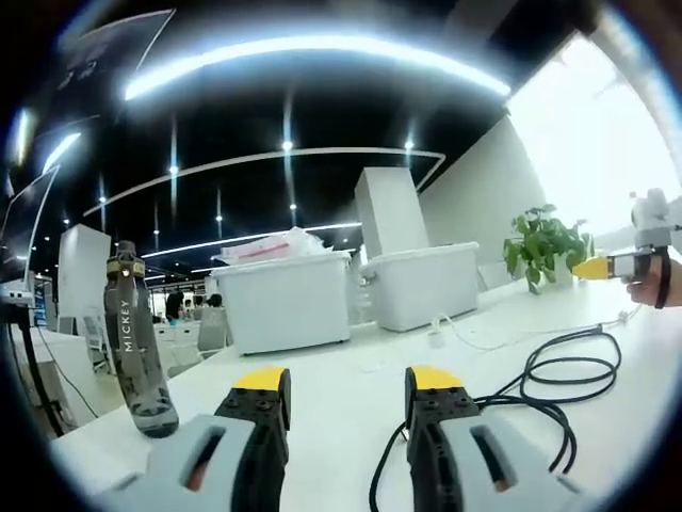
[INFO] distance camera to the spot at x=533, y=201 (m): 1.88
[INFO] nearest pick (the spot at x=435, y=237, the spot at x=250, y=275): spot at x=250, y=275
[INFO] the spot at x=373, y=149 range from camera (m): 2.88
[INFO] measured depth of the spot at x=505, y=236 (m): 2.41
[INFO] range to the spot at x=291, y=181 (m): 3.60
[INFO] Euclidean distance the spot at x=373, y=149 to the spot at x=505, y=236 (m): 2.15
[INFO] lens-to-spot at x=344, y=99 distance (m): 2.08
